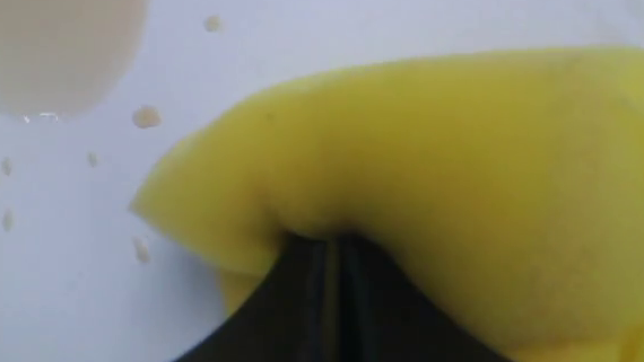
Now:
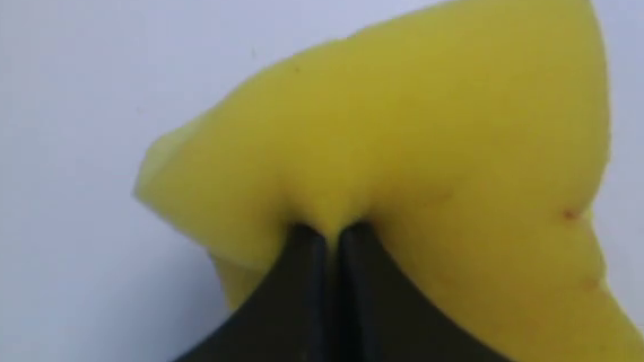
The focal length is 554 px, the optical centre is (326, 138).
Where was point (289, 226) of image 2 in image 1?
moved
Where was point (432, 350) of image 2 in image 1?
on the gripper
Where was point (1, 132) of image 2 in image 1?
out of view
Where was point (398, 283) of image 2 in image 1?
on the gripper
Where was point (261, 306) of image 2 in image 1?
on the gripper
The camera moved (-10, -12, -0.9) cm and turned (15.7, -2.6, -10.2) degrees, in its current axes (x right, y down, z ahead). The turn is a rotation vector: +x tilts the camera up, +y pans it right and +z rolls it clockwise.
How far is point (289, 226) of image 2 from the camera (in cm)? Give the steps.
In image 1: it moved, so can't triangulate
Depth ~ 12.8 cm
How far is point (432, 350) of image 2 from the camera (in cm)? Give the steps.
In image 1: it moves with the camera, so can't triangulate
Depth ~ 7.2 cm
